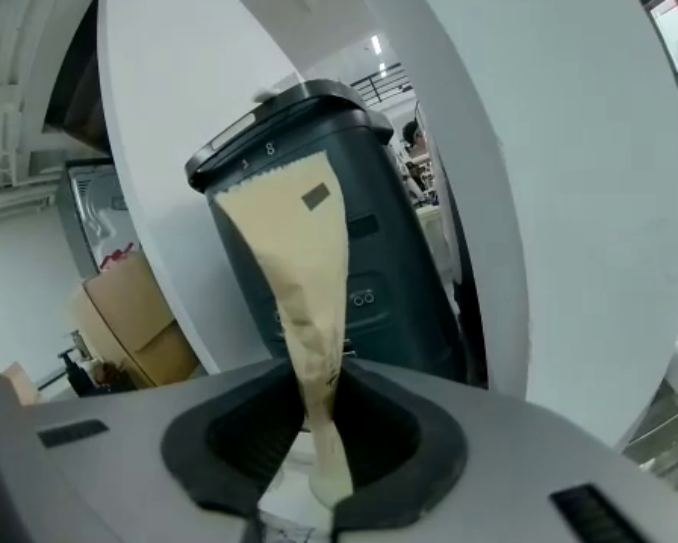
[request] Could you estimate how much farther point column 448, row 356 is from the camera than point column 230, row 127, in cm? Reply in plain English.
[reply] Roughly 19.0 centimetres farther from the camera.
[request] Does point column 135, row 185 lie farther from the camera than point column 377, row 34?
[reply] no
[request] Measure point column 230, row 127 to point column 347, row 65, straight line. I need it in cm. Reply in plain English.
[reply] Roughly 570.8 centimetres.
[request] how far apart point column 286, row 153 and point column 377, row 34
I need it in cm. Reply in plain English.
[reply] I get 589.2 centimetres.
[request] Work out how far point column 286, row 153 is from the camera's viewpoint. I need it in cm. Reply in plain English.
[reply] Around 45.5 centimetres.
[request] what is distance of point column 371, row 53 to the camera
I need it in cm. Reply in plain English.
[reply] That's 382.7 centimetres.
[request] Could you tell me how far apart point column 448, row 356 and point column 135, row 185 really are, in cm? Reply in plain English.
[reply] Just about 104.1 centimetres.
